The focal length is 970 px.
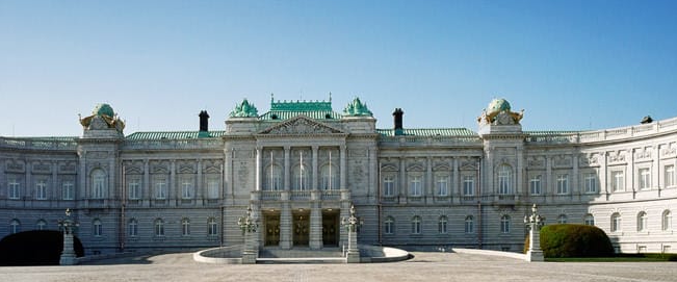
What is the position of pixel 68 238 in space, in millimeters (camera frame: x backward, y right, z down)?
(-68034, -19150, 6917)

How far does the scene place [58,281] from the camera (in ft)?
139

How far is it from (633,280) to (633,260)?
28.8 meters

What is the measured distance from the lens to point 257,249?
7389cm

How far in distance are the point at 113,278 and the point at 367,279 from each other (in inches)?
473

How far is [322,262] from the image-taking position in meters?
68.6

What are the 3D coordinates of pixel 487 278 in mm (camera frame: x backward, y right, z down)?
(-42922, 6520, 6023)

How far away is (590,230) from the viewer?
69743 mm

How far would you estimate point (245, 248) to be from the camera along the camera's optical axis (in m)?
68.8

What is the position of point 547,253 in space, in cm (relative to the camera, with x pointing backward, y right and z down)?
(-6995, 1493, 802)

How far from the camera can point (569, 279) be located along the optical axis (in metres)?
41.4

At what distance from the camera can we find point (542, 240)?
71487 millimetres

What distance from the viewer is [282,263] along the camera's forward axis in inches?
2693

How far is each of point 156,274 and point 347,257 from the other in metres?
21.7

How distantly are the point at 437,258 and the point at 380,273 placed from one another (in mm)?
22463

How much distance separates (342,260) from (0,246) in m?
25.8

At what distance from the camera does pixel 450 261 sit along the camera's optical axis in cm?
6608

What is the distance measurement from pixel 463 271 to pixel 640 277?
1025 cm
